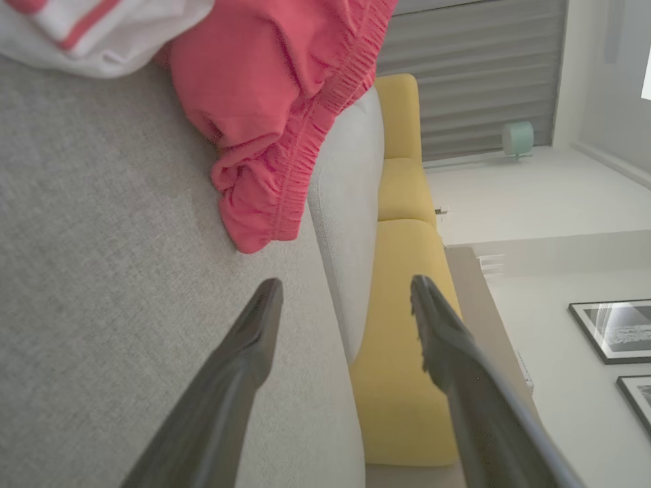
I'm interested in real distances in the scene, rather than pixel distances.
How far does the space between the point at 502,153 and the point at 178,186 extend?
4.013 m

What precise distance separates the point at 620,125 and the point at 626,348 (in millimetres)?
2292

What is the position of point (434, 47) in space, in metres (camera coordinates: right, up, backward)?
(1.060, 1.920, -3.212)

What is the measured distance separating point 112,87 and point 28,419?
132mm

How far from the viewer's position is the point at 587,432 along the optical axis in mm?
1148

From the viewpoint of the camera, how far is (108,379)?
13.4 cm

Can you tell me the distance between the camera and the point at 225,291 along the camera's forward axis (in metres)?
0.212

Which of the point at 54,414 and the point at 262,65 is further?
the point at 262,65

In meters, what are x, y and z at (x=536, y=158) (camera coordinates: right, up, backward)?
(2.113, 0.865, -3.214)

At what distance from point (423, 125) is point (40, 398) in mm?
3891

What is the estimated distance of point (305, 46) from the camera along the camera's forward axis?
0.524ft

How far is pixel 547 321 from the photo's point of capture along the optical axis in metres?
1.674

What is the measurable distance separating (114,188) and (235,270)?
0.095m

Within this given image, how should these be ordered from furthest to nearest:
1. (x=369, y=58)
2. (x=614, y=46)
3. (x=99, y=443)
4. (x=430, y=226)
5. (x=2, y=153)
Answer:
(x=614, y=46) → (x=430, y=226) → (x=369, y=58) → (x=99, y=443) → (x=2, y=153)

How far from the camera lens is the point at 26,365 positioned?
108 mm

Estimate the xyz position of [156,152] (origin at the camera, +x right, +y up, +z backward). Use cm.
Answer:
(-8.4, 4.5, -17.0)

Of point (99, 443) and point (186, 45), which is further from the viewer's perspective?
point (186, 45)

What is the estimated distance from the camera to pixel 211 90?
0.157 meters

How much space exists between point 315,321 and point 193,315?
212 mm

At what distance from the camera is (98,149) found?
0.458 ft

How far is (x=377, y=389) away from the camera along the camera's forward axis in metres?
0.874

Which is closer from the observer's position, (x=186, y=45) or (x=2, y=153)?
(x=2, y=153)

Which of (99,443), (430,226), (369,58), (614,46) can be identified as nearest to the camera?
(99,443)
